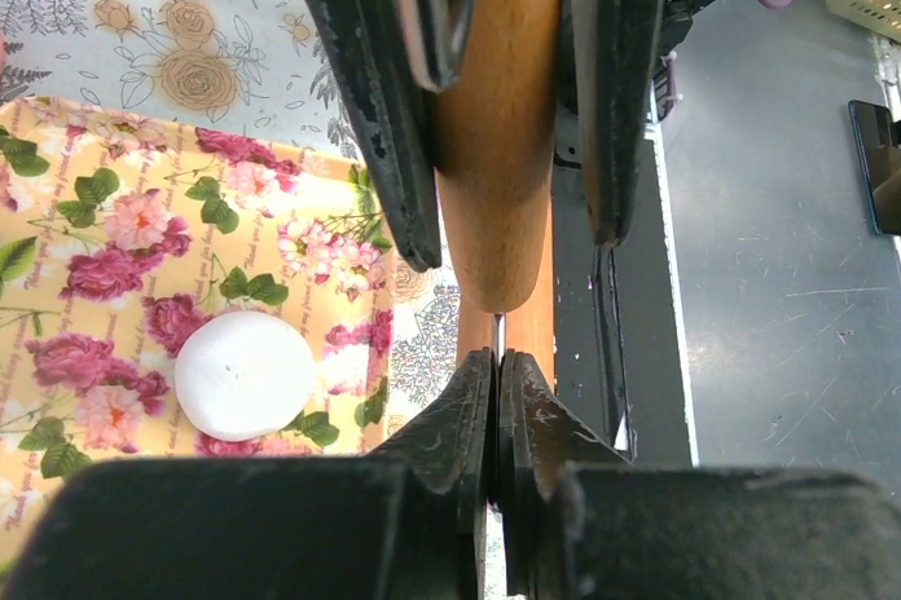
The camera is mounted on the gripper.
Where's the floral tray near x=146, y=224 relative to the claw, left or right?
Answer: left
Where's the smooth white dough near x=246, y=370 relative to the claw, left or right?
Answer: left
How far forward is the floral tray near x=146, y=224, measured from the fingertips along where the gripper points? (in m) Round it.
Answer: 0.15 metres
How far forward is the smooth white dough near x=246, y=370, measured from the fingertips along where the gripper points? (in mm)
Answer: 71 millimetres
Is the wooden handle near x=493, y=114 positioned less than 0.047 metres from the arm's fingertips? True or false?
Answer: false
